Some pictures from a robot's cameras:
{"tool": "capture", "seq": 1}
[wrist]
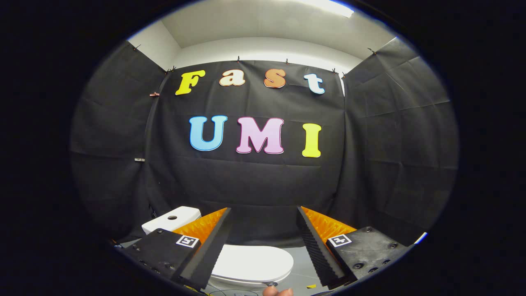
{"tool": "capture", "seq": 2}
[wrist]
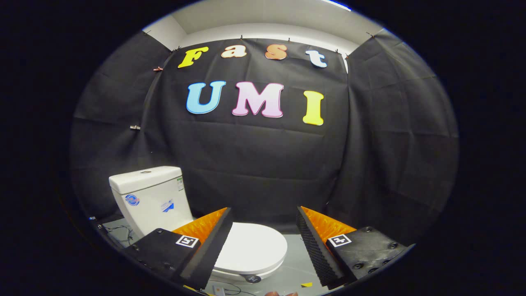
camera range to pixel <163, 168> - 46.5 cm
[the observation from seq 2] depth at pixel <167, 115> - 85.0 cm
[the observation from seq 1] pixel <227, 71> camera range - 104.8 cm
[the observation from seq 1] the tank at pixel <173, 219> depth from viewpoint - 42.5 cm
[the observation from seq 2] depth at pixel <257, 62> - 88.8 cm
